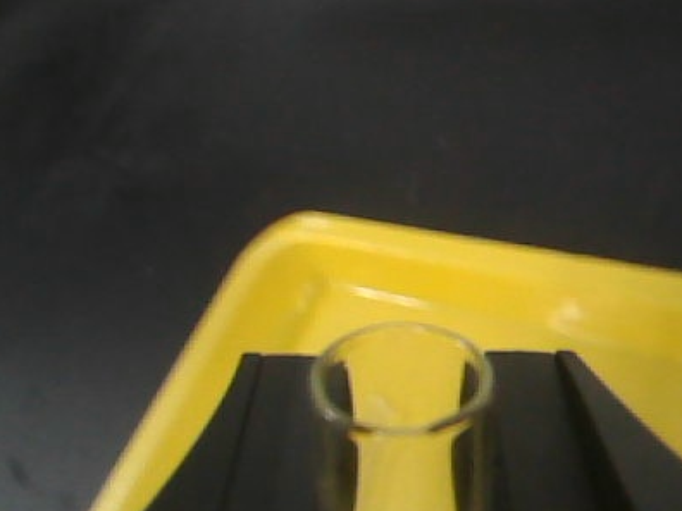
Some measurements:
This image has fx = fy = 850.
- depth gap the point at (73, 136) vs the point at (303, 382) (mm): 546
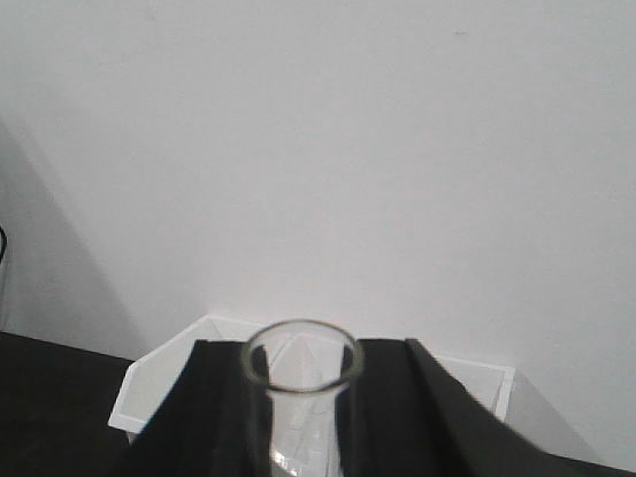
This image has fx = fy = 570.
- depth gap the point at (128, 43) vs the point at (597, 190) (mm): 198
